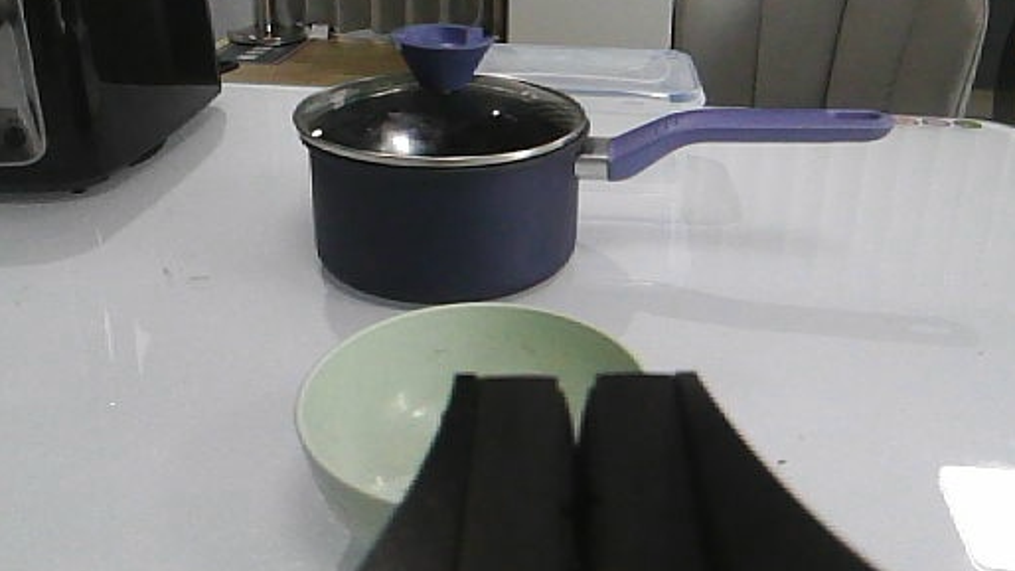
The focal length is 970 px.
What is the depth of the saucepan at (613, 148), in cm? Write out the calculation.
True size ≈ 33.7 cm
Opposite edges: (311, 174), (891, 126)
Size in pixels = sqrt((891 - 311)^2 + (174 - 126)^2) = 582 px
Distance = focal length * true size / size in pixels = 970 * 33.7 / 582 = 56.2 cm
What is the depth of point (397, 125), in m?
0.57
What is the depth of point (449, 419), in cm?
10.4
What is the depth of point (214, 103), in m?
0.88
